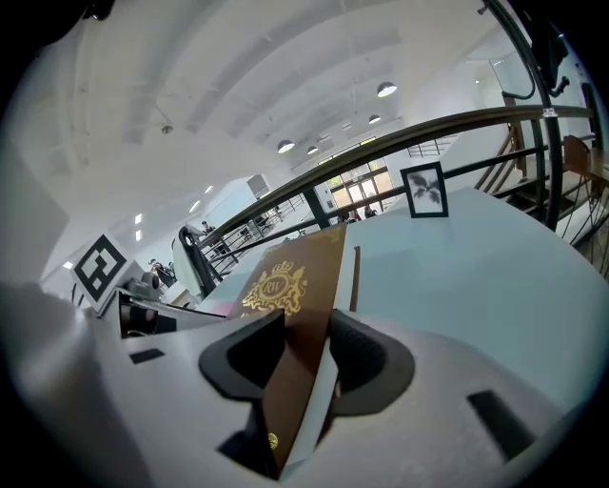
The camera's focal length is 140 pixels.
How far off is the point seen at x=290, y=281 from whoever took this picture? 5.4 in
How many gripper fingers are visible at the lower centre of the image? Two gripper fingers are visible.
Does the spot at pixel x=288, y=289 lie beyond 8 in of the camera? no
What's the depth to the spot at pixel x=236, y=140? 155.4 in
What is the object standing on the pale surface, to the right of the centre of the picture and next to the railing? It is a black-framed picture of a plant-like shape.
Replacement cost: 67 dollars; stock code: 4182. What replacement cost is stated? The stated replacement cost is 67 dollars.
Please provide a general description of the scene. A gripper with black fingers holds a brown item bearing a gold crest, above a pale surface. A small framed picture stands on the surface near a railing. Beyond it is a bright, spacious interior with a white ceiling and hanging lamps.
